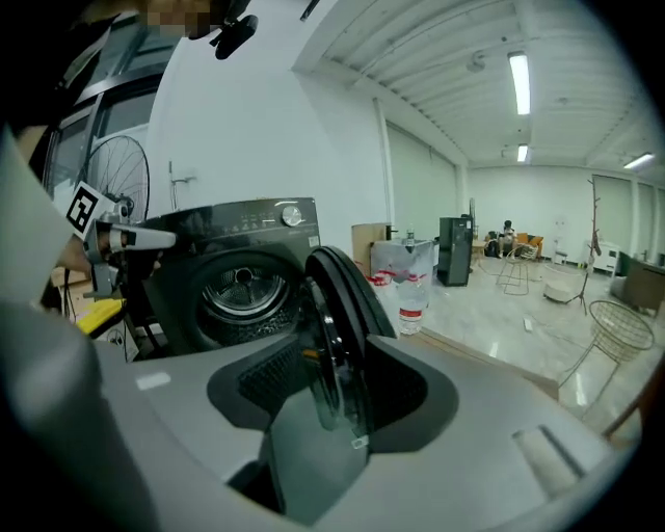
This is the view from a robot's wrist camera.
is the open drum at (242, 292) behind the spot at (427, 139) depth-wise
Format: JSON
Answer: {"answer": false}
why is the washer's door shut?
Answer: It isn't shut, the round door is swung wide open.
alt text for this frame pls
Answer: Wrist-camera view of a dark front-loading washing machine with its door open in a large white room.
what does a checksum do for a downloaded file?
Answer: It lets you check that the file wasn't corrupted or changed by comparing a computed value with the expected one.
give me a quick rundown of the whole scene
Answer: A gripper-mounted fisheye camera looks at a dark front loader with its round door swung open. A bicycle wheel and a square black-and-white marker are on the left. Behind it is a bright room with white walls, ceiling strip lights, a shiny pale floor and some wire-frame furniture.
Any idea how far the open drum at (242, 292) is from the spot at (452, 296) (metres)? Format: JSON
Answer: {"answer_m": 2.29}
Checking: how far is the spot at (388, 158) from my camera right now (metres)? Format: JSON
Answer: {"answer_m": 1.62}
